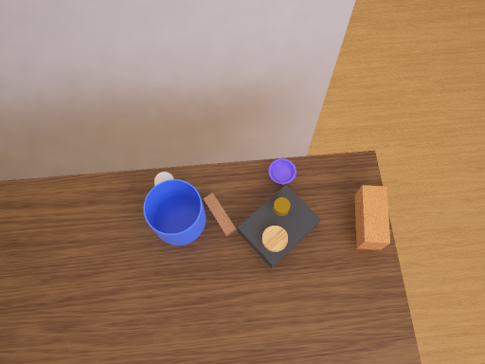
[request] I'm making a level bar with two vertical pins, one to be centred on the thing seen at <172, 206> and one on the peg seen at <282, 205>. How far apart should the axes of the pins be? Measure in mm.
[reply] About 202 mm.
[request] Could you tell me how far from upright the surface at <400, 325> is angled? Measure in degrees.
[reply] About 90 degrees.
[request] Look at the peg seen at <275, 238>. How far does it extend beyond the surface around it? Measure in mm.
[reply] About 11 mm.
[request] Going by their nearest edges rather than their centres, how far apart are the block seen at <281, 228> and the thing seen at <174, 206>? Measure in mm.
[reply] About 67 mm.
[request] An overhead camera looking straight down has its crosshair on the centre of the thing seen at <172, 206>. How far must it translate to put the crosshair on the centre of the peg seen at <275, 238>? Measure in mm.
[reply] About 194 mm.
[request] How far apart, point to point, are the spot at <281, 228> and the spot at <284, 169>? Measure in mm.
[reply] About 147 mm.
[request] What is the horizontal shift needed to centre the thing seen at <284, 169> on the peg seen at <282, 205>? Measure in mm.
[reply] About 88 mm.
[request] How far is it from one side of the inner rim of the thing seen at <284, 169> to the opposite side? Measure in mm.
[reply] About 49 mm.
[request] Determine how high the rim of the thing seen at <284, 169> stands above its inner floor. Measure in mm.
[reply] About 10 mm.
